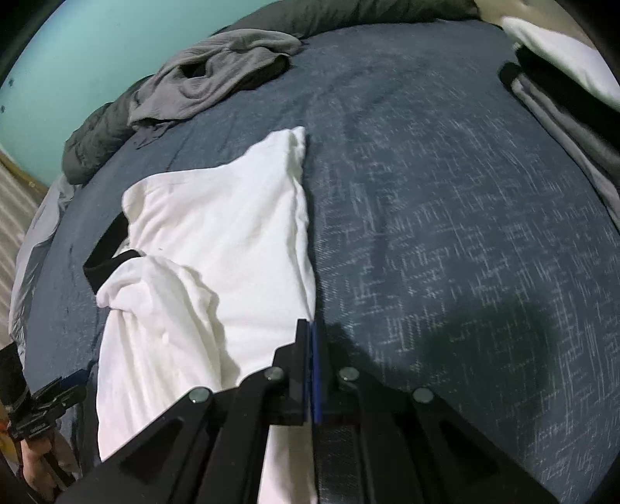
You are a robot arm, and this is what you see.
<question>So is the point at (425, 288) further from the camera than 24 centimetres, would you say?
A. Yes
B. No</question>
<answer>B.</answer>
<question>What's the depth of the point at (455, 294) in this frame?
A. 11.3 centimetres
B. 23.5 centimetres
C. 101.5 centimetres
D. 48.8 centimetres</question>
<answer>A.</answer>
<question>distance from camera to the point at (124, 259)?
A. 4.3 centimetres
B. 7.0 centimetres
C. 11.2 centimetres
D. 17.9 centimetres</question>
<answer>D.</answer>
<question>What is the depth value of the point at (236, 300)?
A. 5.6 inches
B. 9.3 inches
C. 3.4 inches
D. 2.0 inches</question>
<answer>A.</answer>
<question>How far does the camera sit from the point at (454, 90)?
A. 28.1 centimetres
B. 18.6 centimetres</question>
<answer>B.</answer>
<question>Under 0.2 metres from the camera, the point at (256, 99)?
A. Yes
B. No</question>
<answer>B.</answer>
